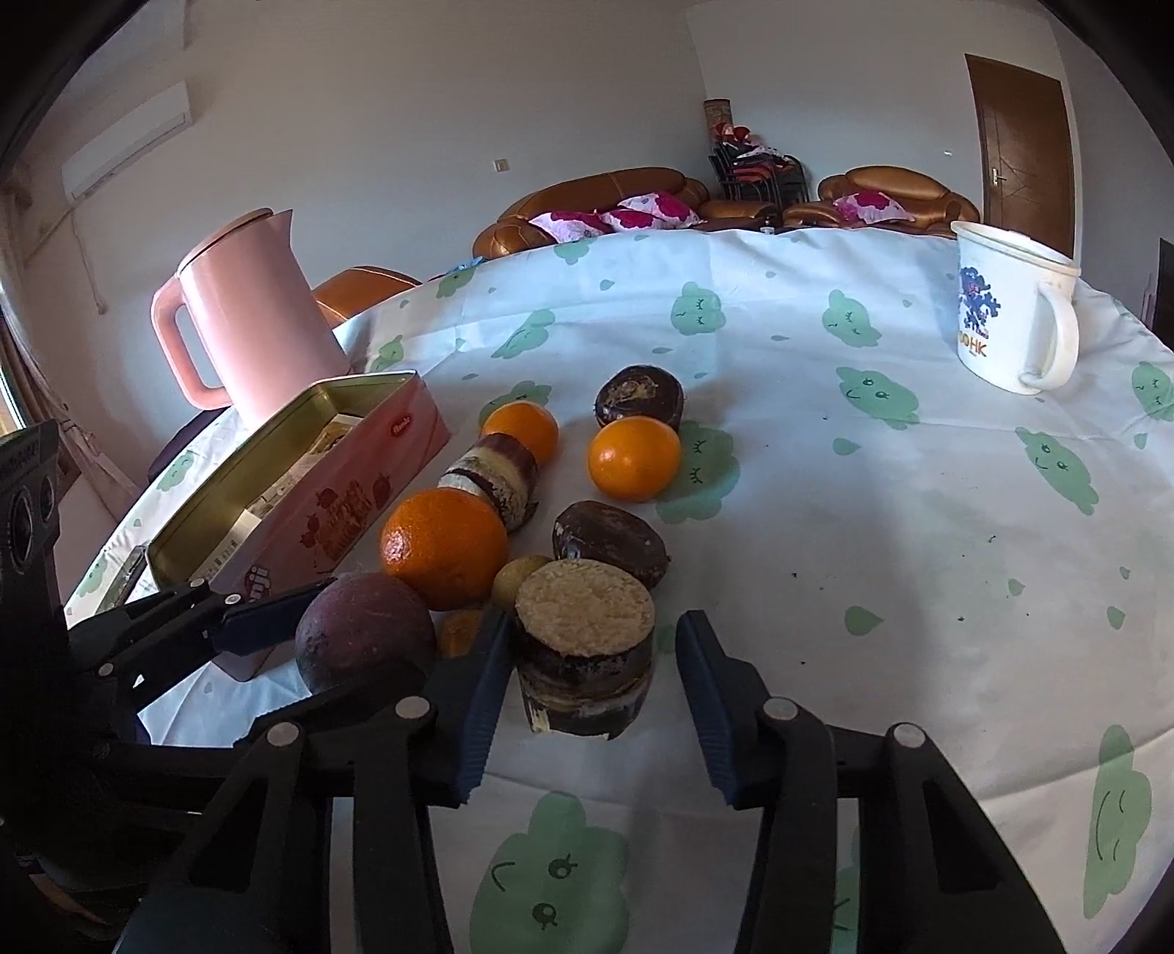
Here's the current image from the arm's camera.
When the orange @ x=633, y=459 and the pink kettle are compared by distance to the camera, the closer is the orange.
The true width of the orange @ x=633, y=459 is 4 centimetres.
